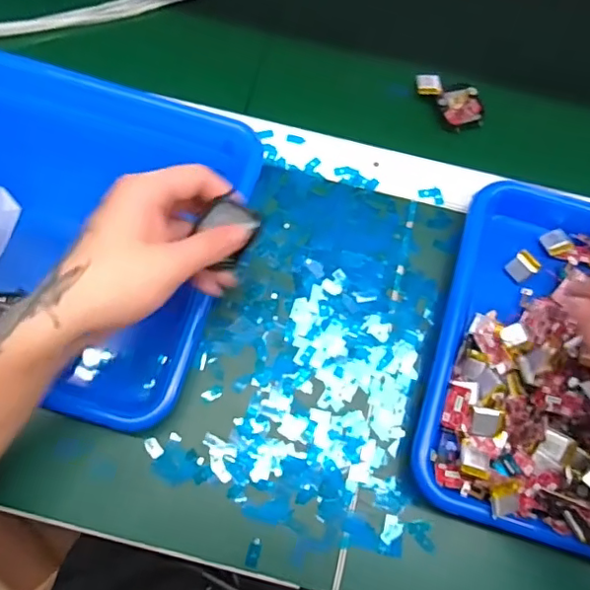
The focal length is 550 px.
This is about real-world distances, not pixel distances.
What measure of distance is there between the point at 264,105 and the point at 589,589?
97.8 cm

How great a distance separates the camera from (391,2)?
0.975 m

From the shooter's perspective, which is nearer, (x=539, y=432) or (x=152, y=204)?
(x=152, y=204)

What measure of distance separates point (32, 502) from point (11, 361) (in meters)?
0.140

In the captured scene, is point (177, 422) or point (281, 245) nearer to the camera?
point (177, 422)

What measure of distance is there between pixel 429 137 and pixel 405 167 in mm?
575

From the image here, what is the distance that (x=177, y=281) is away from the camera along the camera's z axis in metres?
0.313

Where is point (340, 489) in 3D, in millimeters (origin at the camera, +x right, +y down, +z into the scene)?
(32, 136, 384)

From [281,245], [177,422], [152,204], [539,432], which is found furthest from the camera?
[281,245]

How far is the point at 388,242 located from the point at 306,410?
5.83 inches

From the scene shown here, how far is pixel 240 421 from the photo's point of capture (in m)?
0.397

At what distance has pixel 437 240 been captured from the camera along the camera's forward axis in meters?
0.444

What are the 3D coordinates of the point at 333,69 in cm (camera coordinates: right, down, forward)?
(7.5, -43.5, 106.6)

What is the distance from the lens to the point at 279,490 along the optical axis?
38.3 centimetres

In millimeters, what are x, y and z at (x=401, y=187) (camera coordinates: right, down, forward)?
(88, -89, 458)

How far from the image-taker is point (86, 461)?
384 millimetres

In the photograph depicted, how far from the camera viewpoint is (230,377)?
406 millimetres

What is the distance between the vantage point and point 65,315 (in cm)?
28.7

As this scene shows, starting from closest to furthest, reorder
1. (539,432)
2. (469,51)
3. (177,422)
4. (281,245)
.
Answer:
(539,432) < (177,422) < (281,245) < (469,51)

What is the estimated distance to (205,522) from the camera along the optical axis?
0.374 m

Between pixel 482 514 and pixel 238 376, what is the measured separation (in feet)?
0.617

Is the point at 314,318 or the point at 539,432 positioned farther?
the point at 314,318

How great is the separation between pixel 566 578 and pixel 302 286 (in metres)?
0.319
